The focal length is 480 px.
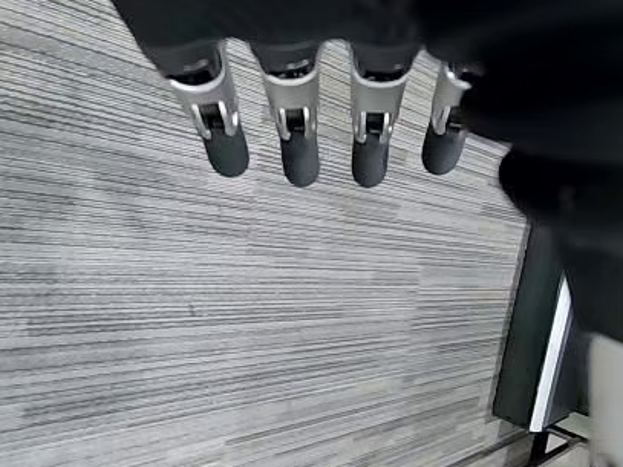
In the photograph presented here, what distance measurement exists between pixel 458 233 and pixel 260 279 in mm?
533

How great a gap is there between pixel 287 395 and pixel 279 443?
9.1cm

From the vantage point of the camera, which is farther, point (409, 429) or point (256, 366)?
point (409, 429)

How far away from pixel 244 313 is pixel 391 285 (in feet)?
1.12

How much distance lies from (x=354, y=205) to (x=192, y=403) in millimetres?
434

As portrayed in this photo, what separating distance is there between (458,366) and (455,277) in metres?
0.26

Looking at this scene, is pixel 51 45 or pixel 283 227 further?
pixel 283 227

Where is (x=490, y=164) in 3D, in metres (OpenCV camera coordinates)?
(0.427, -0.165, 1.128)

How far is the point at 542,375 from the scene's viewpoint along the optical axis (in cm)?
120.4

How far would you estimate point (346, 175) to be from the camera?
0.86 metres

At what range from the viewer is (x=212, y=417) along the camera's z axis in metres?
0.76

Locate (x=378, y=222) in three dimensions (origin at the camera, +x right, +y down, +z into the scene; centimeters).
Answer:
(13.1, -2.1, 93.0)

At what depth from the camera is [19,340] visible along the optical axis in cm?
59.3

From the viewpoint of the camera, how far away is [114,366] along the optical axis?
663mm

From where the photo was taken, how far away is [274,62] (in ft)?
0.42

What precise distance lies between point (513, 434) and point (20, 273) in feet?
4.79

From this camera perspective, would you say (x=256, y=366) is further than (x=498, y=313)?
No

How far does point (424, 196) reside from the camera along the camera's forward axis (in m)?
1.00

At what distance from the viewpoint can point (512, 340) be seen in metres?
1.31

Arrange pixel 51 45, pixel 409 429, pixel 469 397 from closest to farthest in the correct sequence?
pixel 51 45, pixel 409 429, pixel 469 397

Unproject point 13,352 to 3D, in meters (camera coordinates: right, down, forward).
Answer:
(-0.345, 0.141, 0.591)

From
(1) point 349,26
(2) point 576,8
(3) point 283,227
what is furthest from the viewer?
(3) point 283,227

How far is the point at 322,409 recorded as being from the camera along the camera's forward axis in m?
0.91
